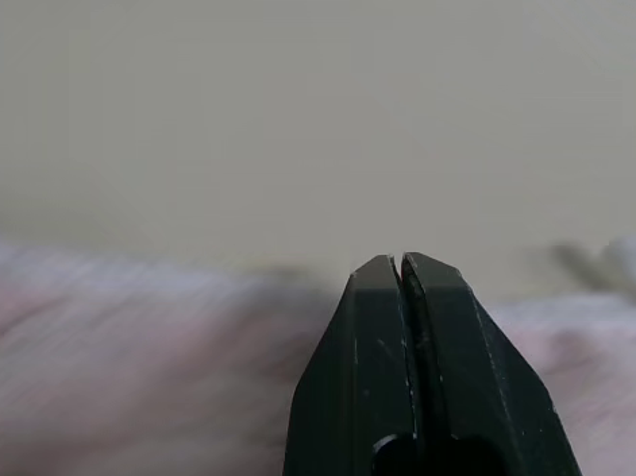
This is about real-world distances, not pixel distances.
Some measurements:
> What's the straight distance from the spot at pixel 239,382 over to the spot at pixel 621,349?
82 millimeters
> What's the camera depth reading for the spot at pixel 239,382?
87 millimeters
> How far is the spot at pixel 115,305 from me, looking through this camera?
88 millimeters
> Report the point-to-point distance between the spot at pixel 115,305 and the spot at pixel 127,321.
4 millimeters
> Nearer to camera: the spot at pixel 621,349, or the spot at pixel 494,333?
the spot at pixel 494,333
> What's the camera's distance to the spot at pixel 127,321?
87 millimeters
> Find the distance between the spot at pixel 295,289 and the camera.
101 millimeters
